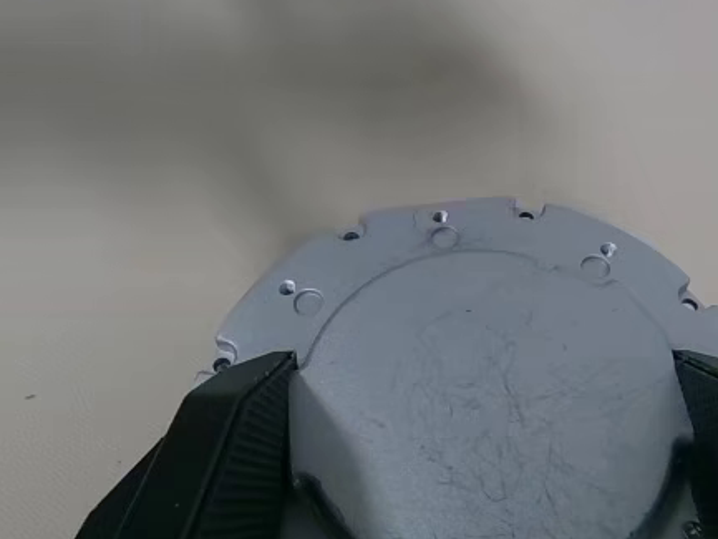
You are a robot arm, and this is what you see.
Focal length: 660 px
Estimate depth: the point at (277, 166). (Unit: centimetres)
Approximately 17.0 centimetres.

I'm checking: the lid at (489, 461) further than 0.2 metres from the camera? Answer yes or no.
No.

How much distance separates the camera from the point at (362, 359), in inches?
I'd say 3.8 inches.

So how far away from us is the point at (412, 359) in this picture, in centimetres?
Estimated at 9.7 centimetres.

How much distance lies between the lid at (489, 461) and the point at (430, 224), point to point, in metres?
The distance is about 0.043 metres.

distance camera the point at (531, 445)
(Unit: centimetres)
8.8 centimetres from the camera.

